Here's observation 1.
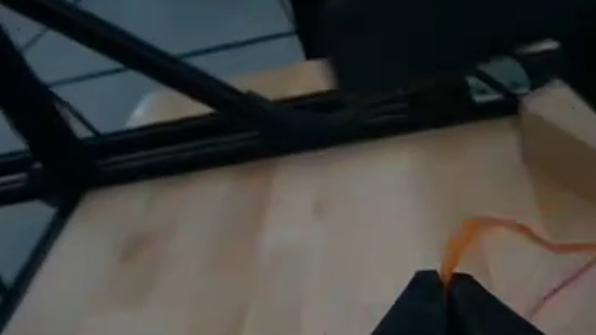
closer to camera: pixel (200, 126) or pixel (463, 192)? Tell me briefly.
Looks like pixel (463, 192).

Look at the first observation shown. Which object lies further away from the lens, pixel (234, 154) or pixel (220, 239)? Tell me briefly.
pixel (234, 154)

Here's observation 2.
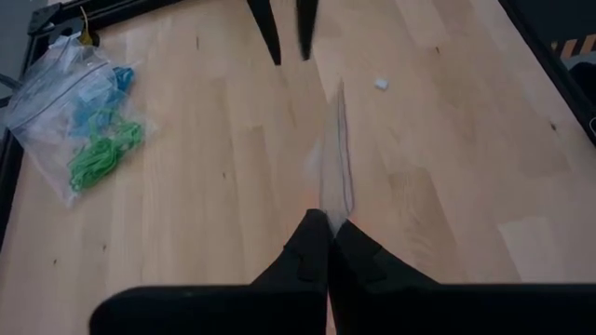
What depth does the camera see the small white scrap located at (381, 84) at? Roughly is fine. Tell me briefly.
Estimated at 38 cm.

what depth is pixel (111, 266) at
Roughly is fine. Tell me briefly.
36 cm from the camera.

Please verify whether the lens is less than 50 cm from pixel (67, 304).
Yes

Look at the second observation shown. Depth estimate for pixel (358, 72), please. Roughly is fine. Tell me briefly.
I'd say 39 cm.

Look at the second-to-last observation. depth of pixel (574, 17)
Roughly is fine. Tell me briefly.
About 9 cm from the camera.

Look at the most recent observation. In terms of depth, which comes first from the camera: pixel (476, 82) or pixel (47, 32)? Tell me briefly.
It's pixel (476, 82).

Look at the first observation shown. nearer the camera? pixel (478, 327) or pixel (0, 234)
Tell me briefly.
Pixel (478, 327) is nearer the lens.

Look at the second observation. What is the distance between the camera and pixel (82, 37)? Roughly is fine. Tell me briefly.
Somewhere near 50 cm.

